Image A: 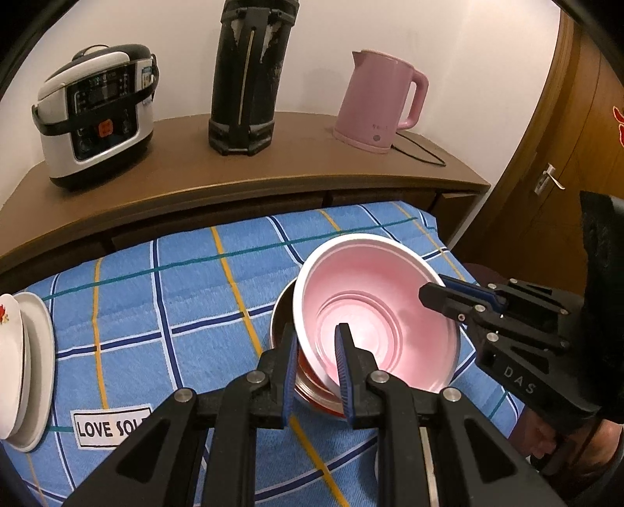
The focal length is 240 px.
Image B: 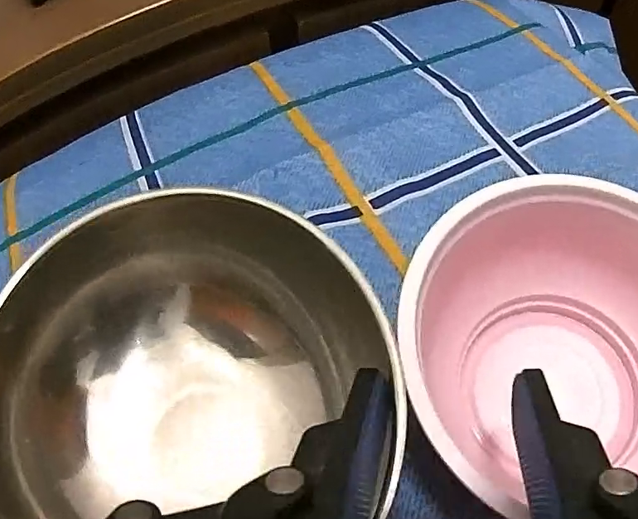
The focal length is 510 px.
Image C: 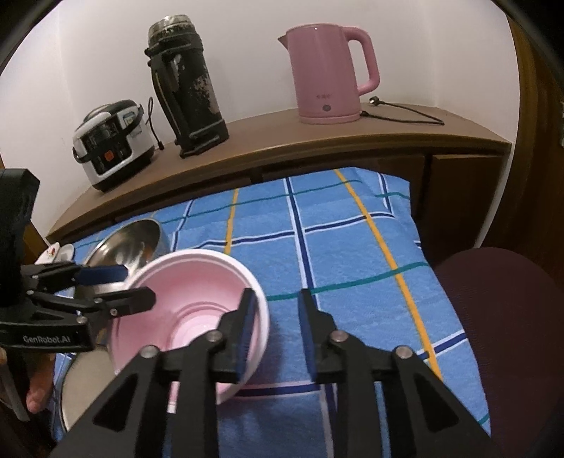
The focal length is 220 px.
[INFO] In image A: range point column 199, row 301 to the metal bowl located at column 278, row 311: 97 millimeters
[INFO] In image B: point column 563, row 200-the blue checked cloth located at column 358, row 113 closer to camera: point column 563, row 200
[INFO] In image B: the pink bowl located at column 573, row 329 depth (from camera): 161 millimeters
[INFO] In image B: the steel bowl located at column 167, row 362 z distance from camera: 156 millimeters
